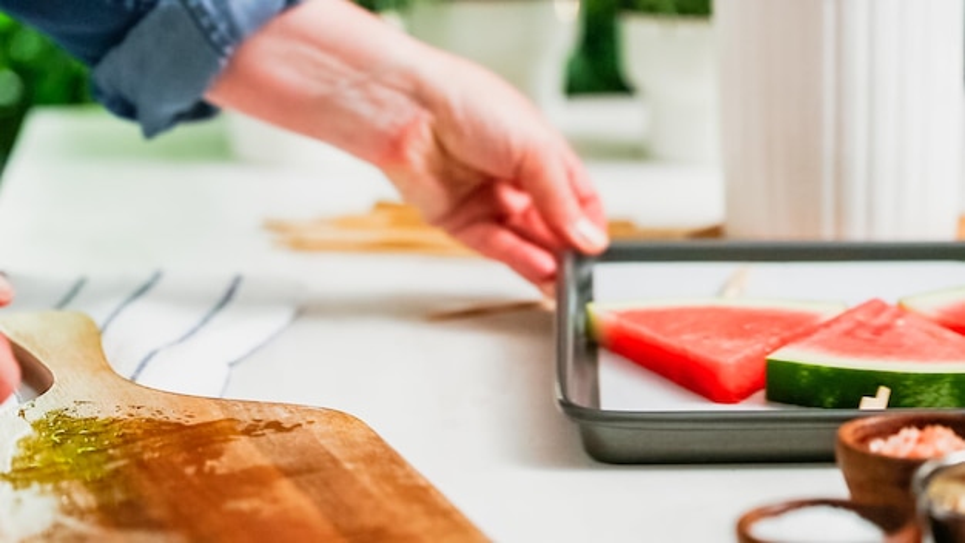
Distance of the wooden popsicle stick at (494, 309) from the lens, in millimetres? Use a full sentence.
Seen from the camera, the wooden popsicle stick at (494, 309) lies at a depth of 1213 millimetres.
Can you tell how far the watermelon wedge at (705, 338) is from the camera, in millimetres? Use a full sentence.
The camera sees the watermelon wedge at (705, 338) at a depth of 1042 millimetres.
